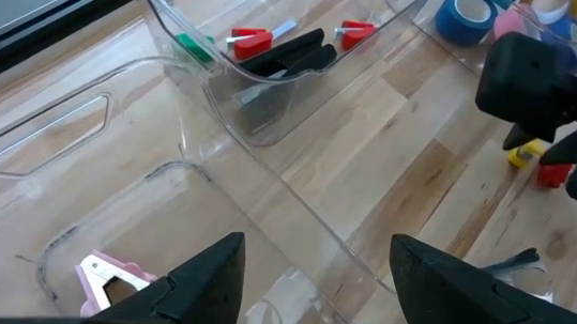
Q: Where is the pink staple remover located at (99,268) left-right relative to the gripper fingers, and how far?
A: 14.6 cm left
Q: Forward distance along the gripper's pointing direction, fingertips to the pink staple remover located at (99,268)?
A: 11.7 cm
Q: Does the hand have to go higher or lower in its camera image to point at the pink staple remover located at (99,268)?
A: down
